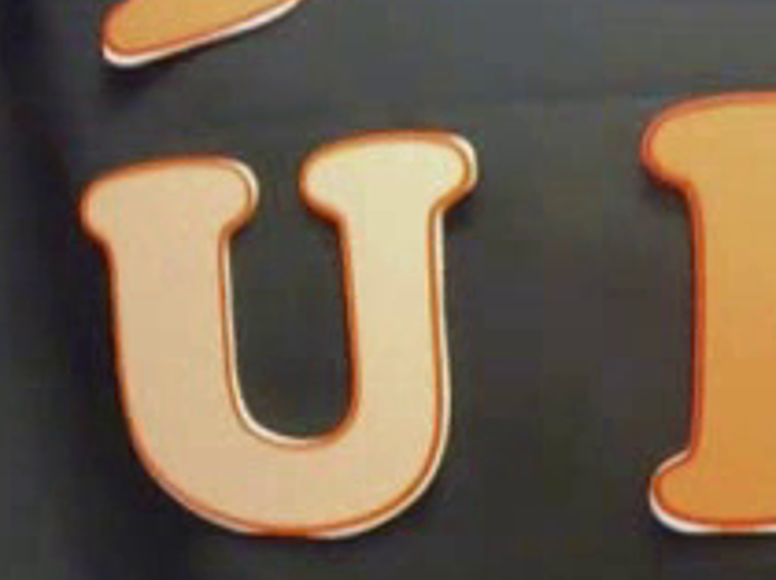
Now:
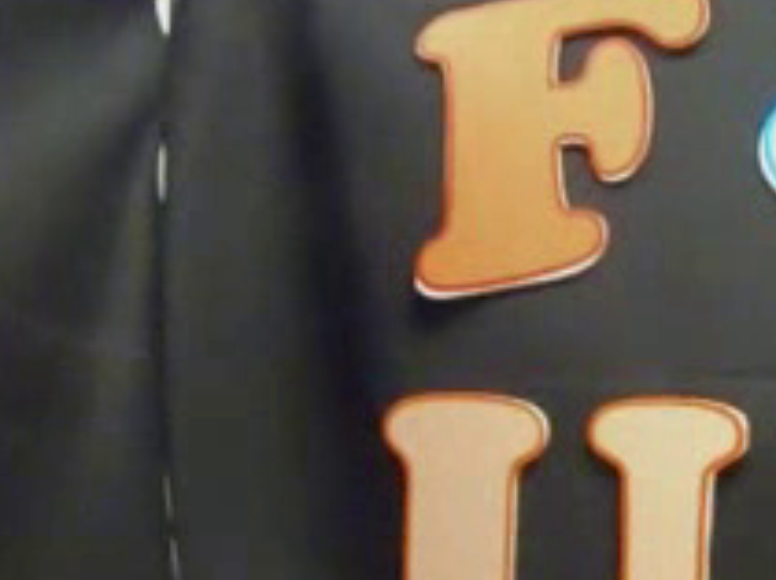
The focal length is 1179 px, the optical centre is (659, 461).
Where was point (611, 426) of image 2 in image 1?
[325, 174]
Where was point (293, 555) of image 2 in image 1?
[4, 370]
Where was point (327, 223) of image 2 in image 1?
[14, 10]
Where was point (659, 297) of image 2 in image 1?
[371, 35]
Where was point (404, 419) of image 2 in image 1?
[102, 198]
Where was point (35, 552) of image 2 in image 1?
out of view
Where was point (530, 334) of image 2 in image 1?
[231, 90]
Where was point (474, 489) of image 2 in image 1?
[183, 263]
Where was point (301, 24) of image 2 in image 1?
out of view
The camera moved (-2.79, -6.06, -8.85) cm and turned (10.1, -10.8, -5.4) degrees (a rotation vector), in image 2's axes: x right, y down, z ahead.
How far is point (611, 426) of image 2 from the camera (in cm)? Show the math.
Match in image 1: (325, 174)
Lens distortion: too large to triangulate
Depth: about 91.0 cm
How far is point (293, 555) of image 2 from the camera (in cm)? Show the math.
Match in image 1: (4, 370)
Lens distortion: too large to triangulate
Depth: about 101.7 cm
